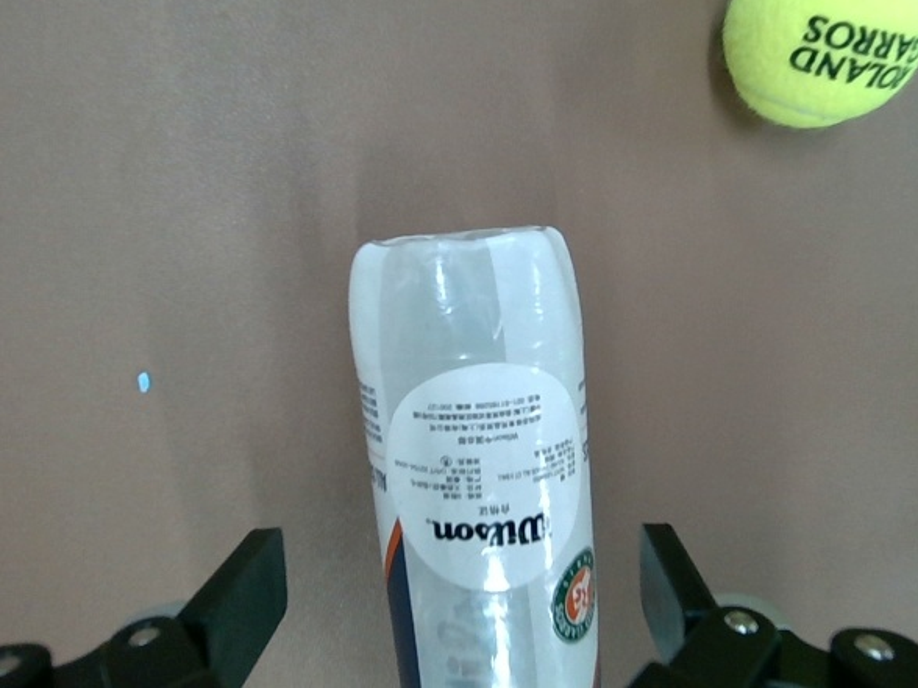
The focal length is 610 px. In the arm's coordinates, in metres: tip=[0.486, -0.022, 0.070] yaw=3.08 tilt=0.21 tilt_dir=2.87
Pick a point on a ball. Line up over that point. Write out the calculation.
Ball: pixel (831, 17)
Where the gripper would land: (456, 513)
Offset right in the image ≈ 0.123 m
Offset up in the image ≈ 0.148 m
Image right, in the arm's axes = (cos(yaw), sin(yaw)) = (cos(3.08), sin(3.08)) = (-0.998, 0.062)
Image up, in the arm's axes = (-sin(yaw), cos(yaw)) = (-0.062, -0.998)
Move = offset right × image right + offset up × image up = 0.123 × (-0.998, 0.062) + 0.148 × (-0.062, -0.998) = (-0.132, -0.140) m
Target = tip + move = (0.486, -0.022) + (-0.132, -0.140) = (0.354, -0.162) m
Length of the move = √((-0.132)² + (-0.140)²) = 0.192 m
Lined up already (within 0.02 m)? 0.192 ≥ 0.02, so no
